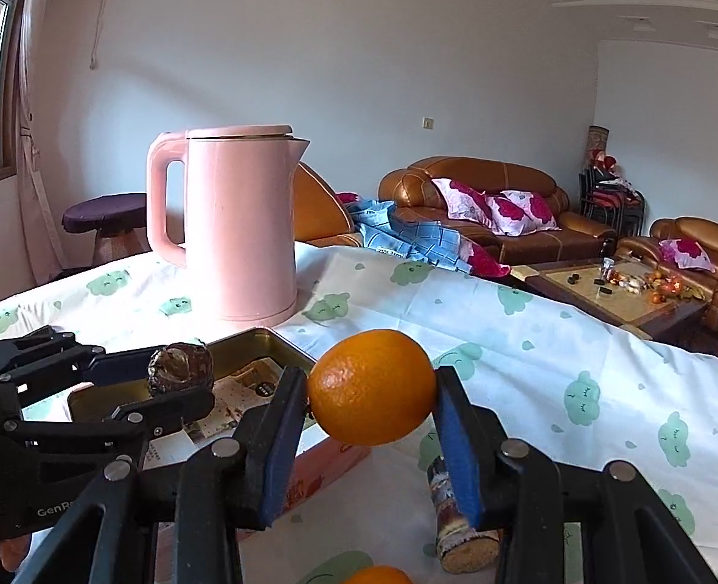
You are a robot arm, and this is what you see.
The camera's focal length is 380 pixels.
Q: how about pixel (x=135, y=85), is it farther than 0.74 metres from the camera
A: Yes
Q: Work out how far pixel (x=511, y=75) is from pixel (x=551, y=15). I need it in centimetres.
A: 108.7
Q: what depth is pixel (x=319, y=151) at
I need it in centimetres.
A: 249.8
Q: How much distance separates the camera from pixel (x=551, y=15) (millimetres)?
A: 2758
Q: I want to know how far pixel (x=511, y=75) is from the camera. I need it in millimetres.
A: 2879
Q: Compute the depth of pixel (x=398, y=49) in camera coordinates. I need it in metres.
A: 2.398
